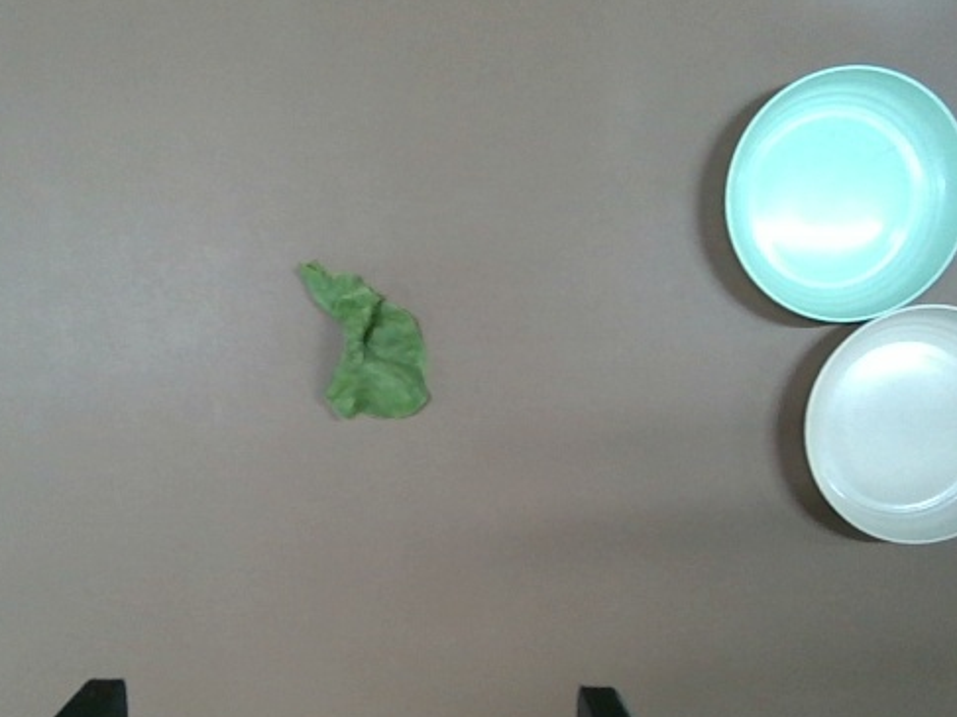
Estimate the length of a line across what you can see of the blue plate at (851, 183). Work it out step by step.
Actual size: about 19.9 cm
Edges: (848, 67), (848, 321)
Apparent size = 321 - 67 = 254 px
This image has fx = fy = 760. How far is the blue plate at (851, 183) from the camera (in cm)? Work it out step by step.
Depth = focal length * actual size / apparent size = 760 * 19.9 / 254 = 59.5 cm
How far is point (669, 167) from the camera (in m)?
0.620
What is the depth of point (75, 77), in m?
0.604
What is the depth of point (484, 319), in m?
0.630
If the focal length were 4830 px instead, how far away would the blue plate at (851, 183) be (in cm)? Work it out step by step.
Depth = focal length * actual size / apparent size = 4830 * 19.9 / 254 = 378.4 cm
